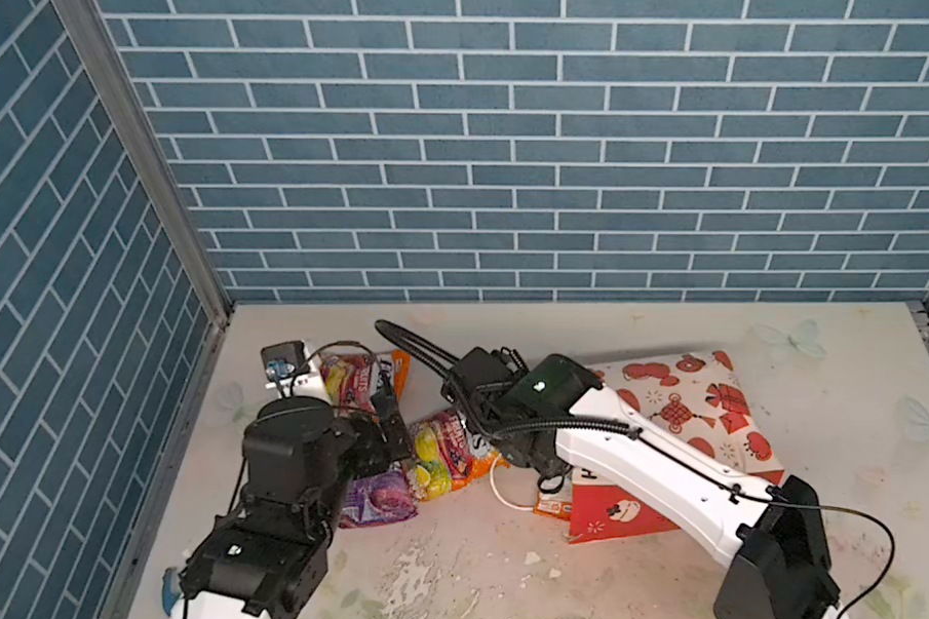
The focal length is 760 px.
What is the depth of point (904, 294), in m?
1.280
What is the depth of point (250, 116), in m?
1.025
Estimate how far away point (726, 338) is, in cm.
122.8
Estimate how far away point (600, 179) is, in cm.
110.0
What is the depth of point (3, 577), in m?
0.781
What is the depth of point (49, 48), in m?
0.879
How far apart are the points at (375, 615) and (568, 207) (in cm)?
63.3
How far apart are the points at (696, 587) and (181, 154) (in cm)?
92.3
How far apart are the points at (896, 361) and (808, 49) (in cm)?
51.1
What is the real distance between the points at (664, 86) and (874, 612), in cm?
71.2
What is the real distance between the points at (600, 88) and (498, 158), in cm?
17.7
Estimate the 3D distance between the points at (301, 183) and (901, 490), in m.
0.957
